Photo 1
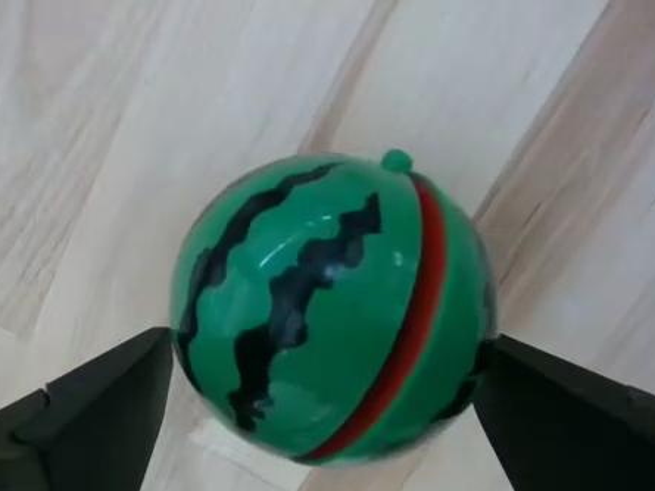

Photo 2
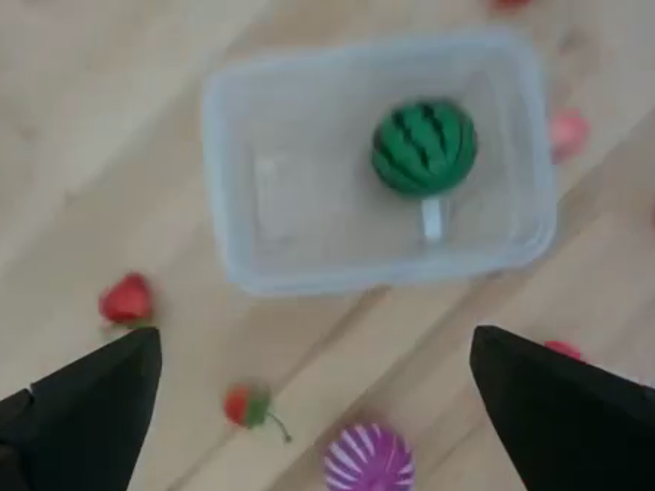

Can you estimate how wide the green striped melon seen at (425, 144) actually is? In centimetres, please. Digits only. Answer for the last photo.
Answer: 5.8
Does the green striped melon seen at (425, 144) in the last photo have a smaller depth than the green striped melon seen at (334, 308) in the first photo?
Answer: no
